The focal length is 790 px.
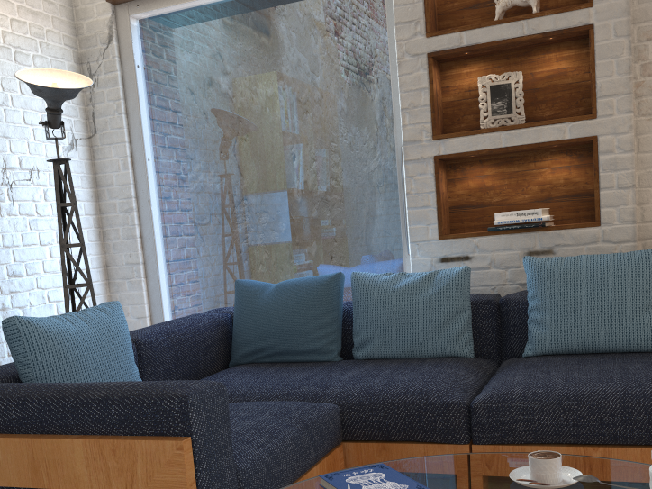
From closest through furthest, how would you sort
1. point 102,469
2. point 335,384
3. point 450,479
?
point 450,479, point 102,469, point 335,384

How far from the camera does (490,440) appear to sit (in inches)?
98.4

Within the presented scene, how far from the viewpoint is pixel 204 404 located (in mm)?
1779

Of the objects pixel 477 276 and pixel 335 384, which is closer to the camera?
pixel 335 384

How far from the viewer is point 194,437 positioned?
1736 millimetres

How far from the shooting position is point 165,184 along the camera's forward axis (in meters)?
4.40

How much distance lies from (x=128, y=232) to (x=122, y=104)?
0.69 meters

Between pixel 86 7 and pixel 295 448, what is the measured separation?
3082 millimetres

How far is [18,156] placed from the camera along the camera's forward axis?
388 cm

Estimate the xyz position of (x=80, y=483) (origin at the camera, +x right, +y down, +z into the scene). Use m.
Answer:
(-0.59, 0.57, 1.80)

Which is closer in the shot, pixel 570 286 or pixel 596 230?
pixel 570 286

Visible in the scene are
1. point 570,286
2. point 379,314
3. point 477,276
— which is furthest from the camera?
point 477,276

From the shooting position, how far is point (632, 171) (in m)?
3.33

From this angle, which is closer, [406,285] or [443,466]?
[443,466]

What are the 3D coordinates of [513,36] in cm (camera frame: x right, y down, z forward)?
(78, -86, 348)

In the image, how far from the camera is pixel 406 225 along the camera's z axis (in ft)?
12.5

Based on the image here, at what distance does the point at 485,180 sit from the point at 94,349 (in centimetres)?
203

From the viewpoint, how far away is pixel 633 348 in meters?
2.90

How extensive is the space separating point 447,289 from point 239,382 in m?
0.93

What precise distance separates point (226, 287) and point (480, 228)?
1.42m

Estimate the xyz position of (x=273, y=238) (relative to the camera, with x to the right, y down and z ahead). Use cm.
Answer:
(-28, -3, 419)

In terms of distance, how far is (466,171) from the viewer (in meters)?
3.74

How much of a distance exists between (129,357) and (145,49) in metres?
2.32
